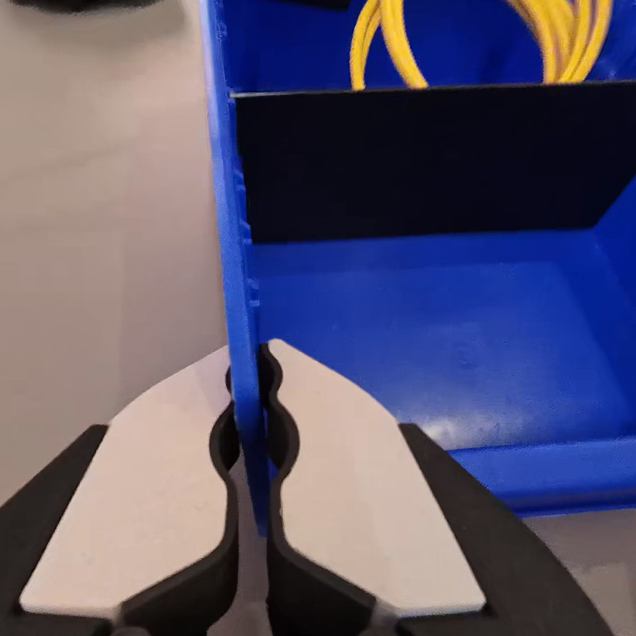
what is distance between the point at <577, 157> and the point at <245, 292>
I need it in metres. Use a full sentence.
The direct distance between the point at <577, 157> and the point at <245, 292> works out to 0.187 metres.
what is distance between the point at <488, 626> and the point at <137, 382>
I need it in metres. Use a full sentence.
The direct distance between the point at <488, 626> and the point at <137, 382> works out to 0.170 metres.
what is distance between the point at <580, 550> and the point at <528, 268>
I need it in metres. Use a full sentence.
The direct distance between the point at <580, 550> and the point at <528, 268> works out to 0.135 metres.
